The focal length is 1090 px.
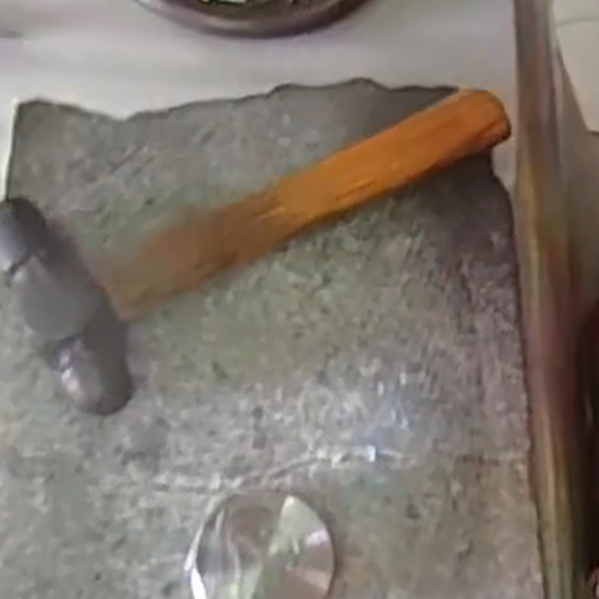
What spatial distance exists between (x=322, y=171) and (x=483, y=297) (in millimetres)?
60

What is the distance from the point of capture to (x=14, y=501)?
0.926ft

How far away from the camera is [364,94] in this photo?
0.344 meters

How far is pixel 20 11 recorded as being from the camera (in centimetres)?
40.6

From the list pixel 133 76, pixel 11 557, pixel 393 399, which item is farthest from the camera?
pixel 133 76

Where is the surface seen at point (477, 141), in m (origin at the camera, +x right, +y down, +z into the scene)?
(0.053, -0.047, 0.325)

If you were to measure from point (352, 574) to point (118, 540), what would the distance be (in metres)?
0.061

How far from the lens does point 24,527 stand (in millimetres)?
280

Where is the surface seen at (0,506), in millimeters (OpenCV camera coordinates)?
(-77, 53, 282)

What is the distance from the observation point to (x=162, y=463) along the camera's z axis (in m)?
0.290

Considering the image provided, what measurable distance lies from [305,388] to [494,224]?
0.079 metres

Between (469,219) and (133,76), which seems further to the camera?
(133,76)

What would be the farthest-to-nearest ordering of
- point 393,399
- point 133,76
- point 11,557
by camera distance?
point 133,76, point 393,399, point 11,557

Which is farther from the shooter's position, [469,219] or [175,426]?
[469,219]

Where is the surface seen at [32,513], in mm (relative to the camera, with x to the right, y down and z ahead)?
(-69, 55, 282)

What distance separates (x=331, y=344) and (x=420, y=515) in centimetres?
5.3

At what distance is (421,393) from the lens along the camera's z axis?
12.11 inches

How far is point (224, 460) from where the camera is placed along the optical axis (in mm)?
293

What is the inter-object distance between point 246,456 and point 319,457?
2.0 cm

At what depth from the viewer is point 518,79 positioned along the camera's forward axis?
1.395 feet

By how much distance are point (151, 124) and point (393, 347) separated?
101mm

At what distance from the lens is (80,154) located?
1.065 ft
